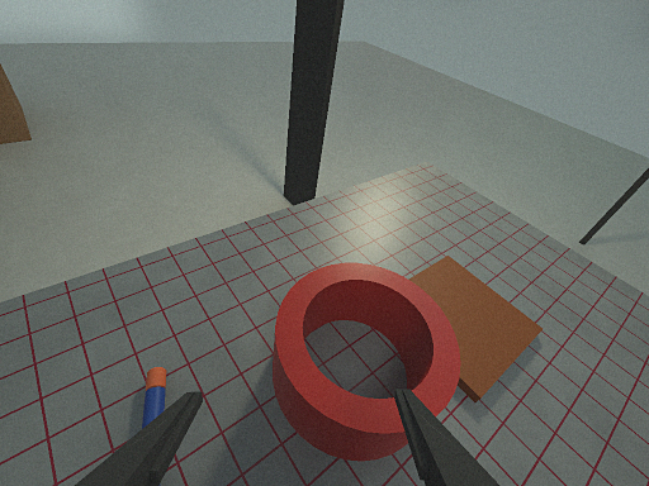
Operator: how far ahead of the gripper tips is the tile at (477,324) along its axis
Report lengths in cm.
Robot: I'd say 12.8 cm.
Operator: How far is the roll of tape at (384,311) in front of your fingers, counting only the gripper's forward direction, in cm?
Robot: 10.9 cm ahead.
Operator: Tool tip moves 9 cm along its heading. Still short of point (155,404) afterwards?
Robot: no
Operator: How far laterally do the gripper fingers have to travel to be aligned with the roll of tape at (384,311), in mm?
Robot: Close to 52 mm to the right.
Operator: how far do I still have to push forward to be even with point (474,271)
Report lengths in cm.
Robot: Approx. 19.1 cm.
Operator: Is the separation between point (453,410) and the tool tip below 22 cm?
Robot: yes
